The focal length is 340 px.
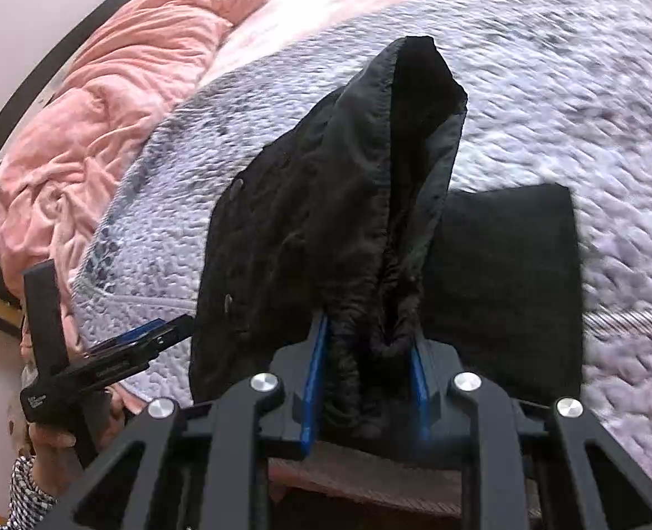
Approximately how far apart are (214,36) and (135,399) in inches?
47.33

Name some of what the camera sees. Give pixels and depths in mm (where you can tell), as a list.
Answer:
- pink blanket (102,104): 714 mm
- raised peak (419,54)
- pants (507,282): 225 mm
- checked sleeve (29,489)

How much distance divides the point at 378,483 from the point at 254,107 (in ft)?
2.124

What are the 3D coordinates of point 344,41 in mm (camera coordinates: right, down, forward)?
(26, -440, 573)

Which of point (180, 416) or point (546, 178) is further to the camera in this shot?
point (546, 178)

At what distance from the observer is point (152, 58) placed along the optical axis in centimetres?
86.1

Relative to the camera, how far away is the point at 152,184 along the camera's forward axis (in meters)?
0.733

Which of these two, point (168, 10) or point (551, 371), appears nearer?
point (551, 371)

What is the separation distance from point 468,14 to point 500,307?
502 millimetres

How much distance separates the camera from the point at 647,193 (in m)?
0.204

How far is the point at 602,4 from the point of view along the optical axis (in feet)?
0.916

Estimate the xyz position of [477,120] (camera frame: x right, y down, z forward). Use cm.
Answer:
(16.7, -16.0, 32.9)

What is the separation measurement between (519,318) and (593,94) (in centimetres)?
27.8

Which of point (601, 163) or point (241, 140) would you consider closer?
point (601, 163)

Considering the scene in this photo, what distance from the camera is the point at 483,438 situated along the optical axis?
58 mm

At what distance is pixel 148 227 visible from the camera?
2.118 ft

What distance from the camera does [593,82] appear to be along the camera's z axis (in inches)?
10.19

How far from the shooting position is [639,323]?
185 millimetres
